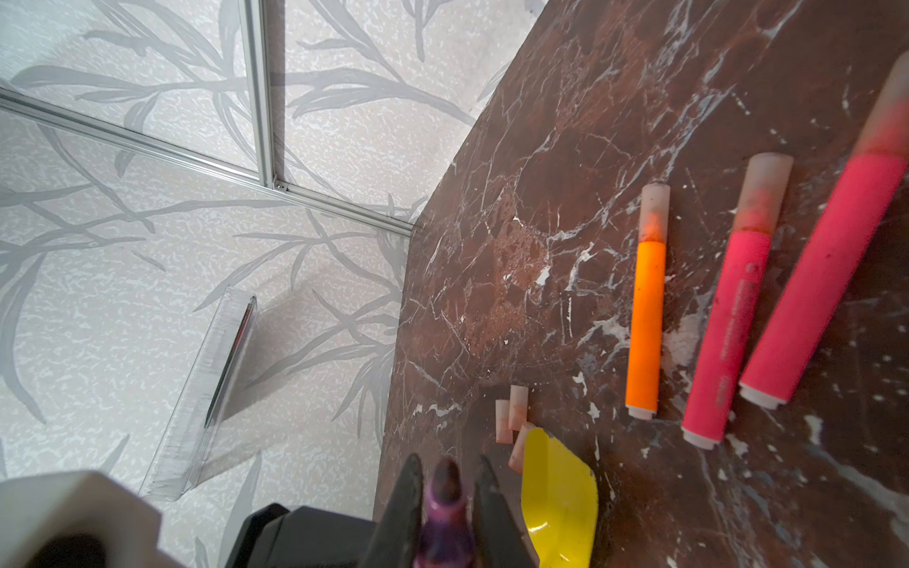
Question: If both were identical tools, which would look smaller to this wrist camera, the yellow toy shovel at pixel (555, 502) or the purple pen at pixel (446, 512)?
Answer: the yellow toy shovel

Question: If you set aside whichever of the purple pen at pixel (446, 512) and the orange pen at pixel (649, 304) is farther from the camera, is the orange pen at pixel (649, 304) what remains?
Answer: no

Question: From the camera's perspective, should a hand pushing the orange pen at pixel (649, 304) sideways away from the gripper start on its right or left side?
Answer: left

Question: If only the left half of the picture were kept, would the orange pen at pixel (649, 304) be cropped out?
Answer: yes

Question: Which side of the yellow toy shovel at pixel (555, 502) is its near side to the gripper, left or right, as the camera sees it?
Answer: left

